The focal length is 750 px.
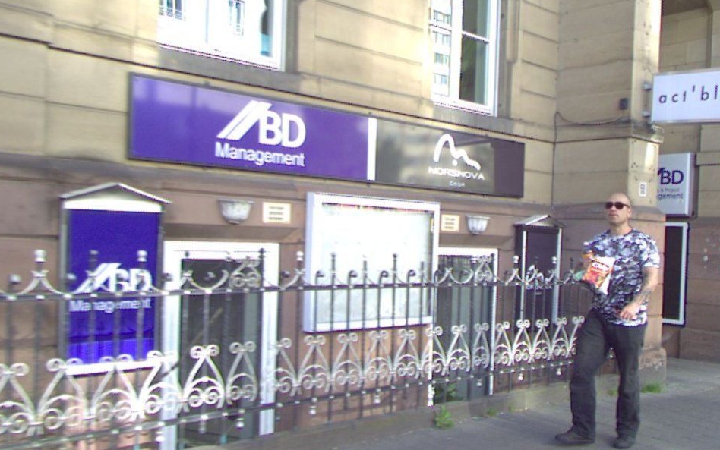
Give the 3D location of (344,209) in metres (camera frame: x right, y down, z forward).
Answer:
(-0.13, -0.13, 6.20)

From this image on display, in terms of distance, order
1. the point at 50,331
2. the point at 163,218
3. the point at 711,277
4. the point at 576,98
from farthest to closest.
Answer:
the point at 711,277
the point at 576,98
the point at 163,218
the point at 50,331

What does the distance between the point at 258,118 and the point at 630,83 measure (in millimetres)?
4130

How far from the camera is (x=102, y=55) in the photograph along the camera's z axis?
4.94m

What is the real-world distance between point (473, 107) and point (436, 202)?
4.78 ft

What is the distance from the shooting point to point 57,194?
4.58 metres

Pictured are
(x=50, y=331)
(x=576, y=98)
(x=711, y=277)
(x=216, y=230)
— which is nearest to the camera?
(x=50, y=331)

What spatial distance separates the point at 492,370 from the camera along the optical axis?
25.5 feet

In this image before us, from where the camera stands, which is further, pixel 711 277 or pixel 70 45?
pixel 711 277

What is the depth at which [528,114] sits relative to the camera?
8087 mm

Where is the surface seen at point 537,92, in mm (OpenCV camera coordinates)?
(1889, -1363, 8131)

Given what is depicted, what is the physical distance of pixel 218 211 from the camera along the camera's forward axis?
547 cm

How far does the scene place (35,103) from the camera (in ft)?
15.1

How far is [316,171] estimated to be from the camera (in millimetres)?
6120

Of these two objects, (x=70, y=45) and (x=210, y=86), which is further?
(x=210, y=86)

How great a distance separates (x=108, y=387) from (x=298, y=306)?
26.4 ft

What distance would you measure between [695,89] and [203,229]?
5.04m

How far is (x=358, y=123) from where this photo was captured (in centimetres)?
642

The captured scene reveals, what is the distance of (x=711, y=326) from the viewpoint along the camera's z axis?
9918 millimetres

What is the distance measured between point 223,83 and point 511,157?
347cm

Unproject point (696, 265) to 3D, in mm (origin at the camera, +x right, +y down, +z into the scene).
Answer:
(4488, 524, 10128)

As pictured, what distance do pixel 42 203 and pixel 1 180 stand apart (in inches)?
10.3

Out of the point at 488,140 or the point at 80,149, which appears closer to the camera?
the point at 80,149
